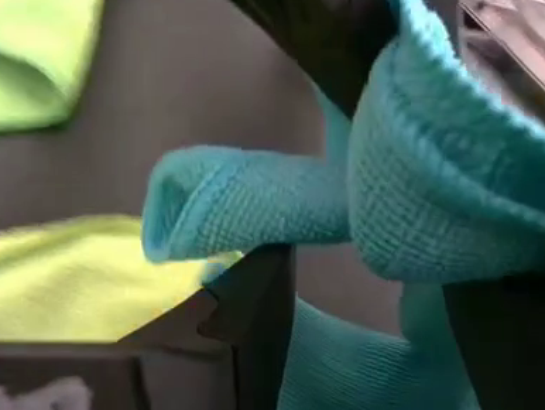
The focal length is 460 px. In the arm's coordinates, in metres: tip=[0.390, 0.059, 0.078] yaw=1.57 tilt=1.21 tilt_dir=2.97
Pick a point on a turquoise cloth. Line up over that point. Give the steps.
Turquoise cloth: at (466, 197)
Where the gripper would land: (247, 390)
Offset right in the image: about -0.005 m, after correcting for the viewing angle (in raw pixels, the point is right of the landing spot)
Offset up in the image: about -0.020 m, after correcting for the viewing angle (in raw pixels, the point is above the landing spot)
Image right, in the arm's axes = (cos(yaw), sin(yaw)) = (cos(1.57), sin(1.57)) = (0.001, 1.000)
Image up, in the arm's axes = (-sin(yaw), cos(yaw)) = (-1.000, 0.001)
Move = offset right * image right + offset up * image up = -0.005 * (0.001, 1.000) + (-0.020) * (-1.000, 0.001) = (0.020, -0.005) m
Target = tip + move = (0.390, 0.059) + (0.020, -0.005) = (0.410, 0.054) m
Distance to move = sqrt(0.020^2 + (-0.005)^2) = 0.021 m
Lined up before the move (within 0.02 m)? 0.021 >= 0.02, so no
